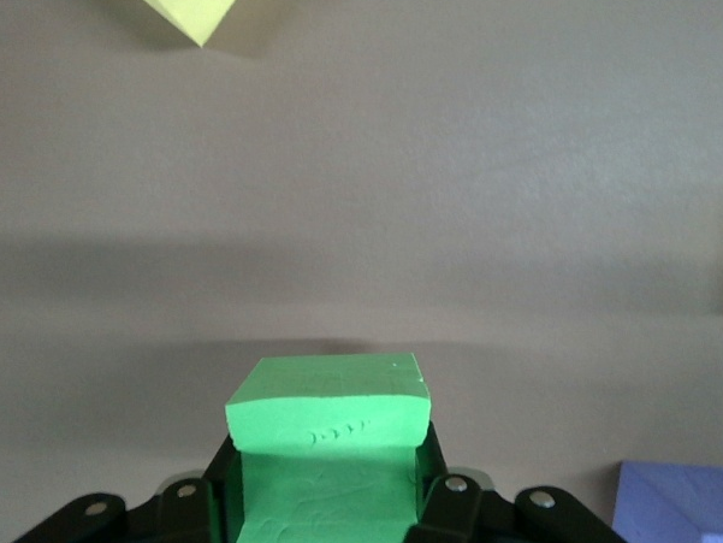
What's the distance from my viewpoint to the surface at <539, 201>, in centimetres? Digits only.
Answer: 23.6
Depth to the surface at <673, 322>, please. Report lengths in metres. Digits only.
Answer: 0.245
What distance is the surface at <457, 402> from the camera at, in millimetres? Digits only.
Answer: 247
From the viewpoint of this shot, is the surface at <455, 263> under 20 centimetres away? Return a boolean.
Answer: false
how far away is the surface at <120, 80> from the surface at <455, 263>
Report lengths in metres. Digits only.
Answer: 0.188
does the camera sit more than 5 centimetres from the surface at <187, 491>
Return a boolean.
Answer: true
